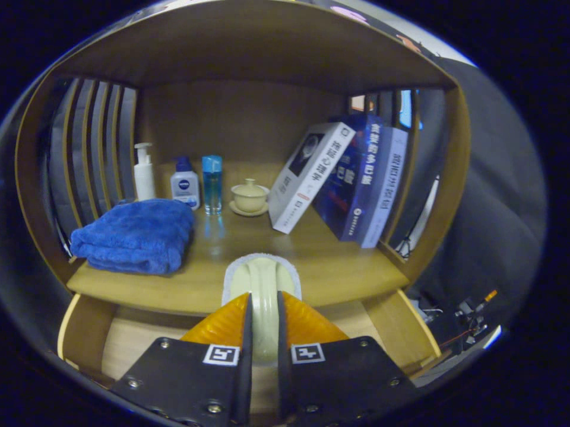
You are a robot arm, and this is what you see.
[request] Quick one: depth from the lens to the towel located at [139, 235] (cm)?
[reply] 19.4 cm
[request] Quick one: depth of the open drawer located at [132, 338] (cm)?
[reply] 18.1 cm
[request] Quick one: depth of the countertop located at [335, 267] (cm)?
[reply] 28.2 cm
